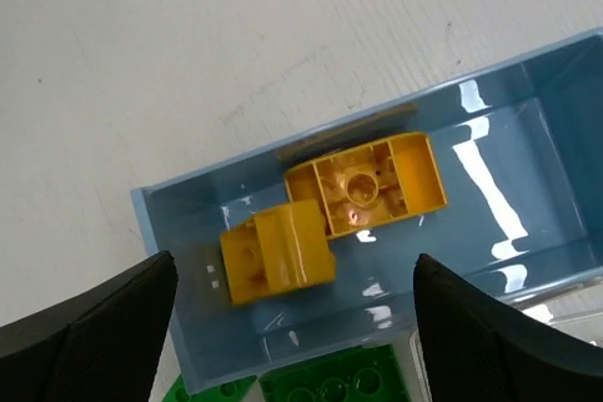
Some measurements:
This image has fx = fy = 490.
Operator: On which side, left or right, of the fingers is the opaque light blue bin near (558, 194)?
Robot: Right
Operator: Approach-axis distance from fingertips to the opaque light blue bin, please. Measure in millimetres.
Robot: 61 millimeters
